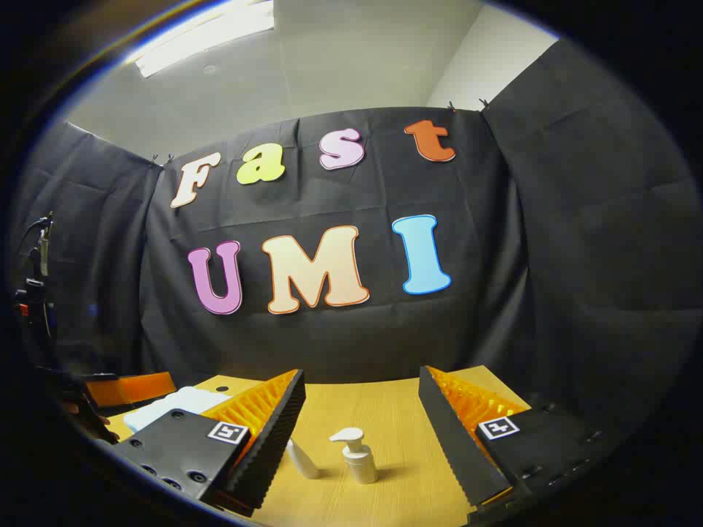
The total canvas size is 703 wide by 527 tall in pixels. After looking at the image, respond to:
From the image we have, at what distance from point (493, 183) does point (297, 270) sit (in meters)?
0.93

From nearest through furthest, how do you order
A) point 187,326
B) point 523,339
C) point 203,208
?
point 523,339, point 187,326, point 203,208

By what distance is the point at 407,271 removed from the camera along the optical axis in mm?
837

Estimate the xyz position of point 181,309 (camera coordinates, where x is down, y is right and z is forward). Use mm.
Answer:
(237, -813, 881)

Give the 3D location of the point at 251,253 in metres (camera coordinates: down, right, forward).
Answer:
(-0.048, -0.415, 0.913)

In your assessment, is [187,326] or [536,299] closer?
[536,299]

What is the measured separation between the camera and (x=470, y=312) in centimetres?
78.0

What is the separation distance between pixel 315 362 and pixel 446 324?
0.52 meters

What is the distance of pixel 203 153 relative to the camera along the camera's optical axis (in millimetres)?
1134

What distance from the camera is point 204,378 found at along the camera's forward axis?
0.83 metres

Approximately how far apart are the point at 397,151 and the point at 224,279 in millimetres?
1004

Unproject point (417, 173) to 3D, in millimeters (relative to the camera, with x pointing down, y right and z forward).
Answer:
(-445, 280, 925)

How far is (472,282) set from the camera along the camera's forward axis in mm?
794

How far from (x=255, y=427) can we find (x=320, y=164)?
1122 millimetres

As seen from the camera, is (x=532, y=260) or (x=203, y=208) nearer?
(x=532, y=260)

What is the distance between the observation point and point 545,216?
0.68m

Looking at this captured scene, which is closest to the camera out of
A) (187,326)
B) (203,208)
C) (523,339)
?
(523,339)

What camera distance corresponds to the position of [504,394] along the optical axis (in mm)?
495

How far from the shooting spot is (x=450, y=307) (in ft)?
2.59

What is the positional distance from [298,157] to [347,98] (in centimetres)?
161.9

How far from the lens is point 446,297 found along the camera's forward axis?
798 millimetres

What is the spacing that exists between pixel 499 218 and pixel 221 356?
1.37 m
